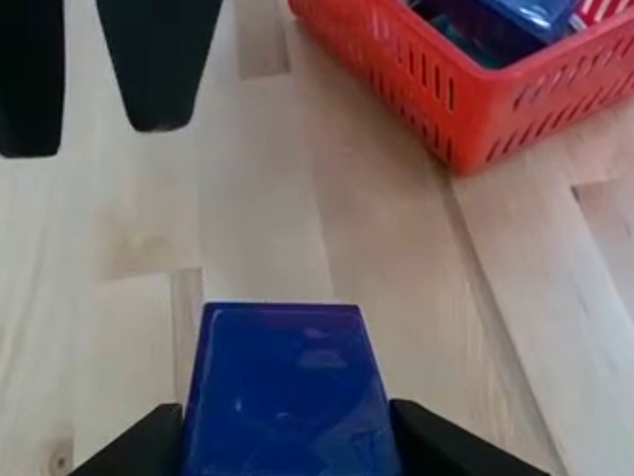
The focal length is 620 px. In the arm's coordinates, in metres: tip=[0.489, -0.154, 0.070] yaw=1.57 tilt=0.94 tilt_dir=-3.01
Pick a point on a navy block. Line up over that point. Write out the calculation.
Navy block: at (296, 435)
Where the gripper would land: (298, 435)
Gap right in the picture ≈ 0.001 m
Gap up in the picture ≈ -0.006 m
Picture right, in the arm's axes = (cos(yaw), sin(yaw)) = (cos(1.57), sin(1.57)) = (0.001, 1.000)
Picture up, in the arm's axes = (-sin(yaw), cos(yaw)) = (-1.000, 0.001)
Move = gap right × picture right + gap up × picture up = 0.001 × (0.001, 1.000) + (-0.006) × (-1.000, 0.001) = (0.006, 0.001) m
Goal = tip + move = (0.489, -0.154) + (0.006, 0.001) = (0.495, -0.153) m
Length of the move = √(0.006² + 0.001²) = 0.006 m
Already lined up (within 0.02 m)? 0.006 < 0.02, so yes
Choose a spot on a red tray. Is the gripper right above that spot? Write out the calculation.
Red tray: at (528, 98)
Where the gripper would land: (298, 435)
Gap right in the picture ≈ 0.075 m
Gap up in the picture ≈ 0.123 m
Picture right, in the arm's axes = (cos(yaw), sin(yaw)) = (cos(1.57), sin(1.57)) = (0.001, 1.000)
Picture up, in the arm's axes = (-sin(yaw), cos(yaw)) = (-1.000, 0.001)
Move = gap right × picture right + gap up × picture up = 0.075 × (0.001, 1.000) + 0.123 × (-1.000, 0.001) = (-0.123, 0.075) m
Goal = tip + move = (0.489, -0.154) + (-0.123, 0.075) = (0.366, -0.079) m
Length of the move = √((-0.123)² + 0.075²) = 0.144 m
Lined up (within 0.02 m)? 0.144 ≥ 0.02, so no
